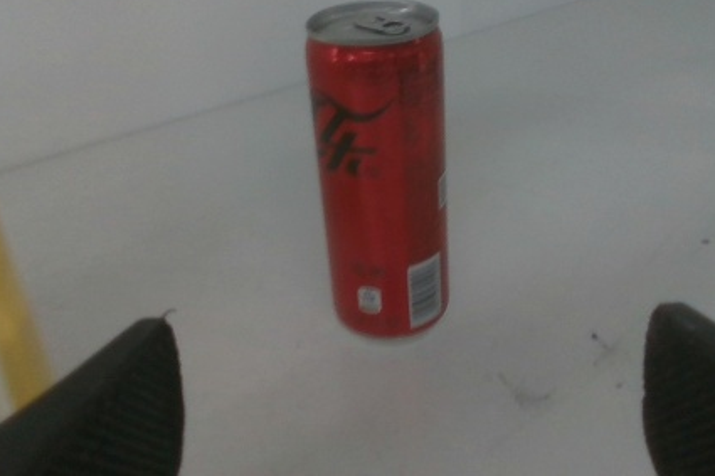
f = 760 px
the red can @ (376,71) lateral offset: Left by 7 mm.
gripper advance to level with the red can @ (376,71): 183 mm.
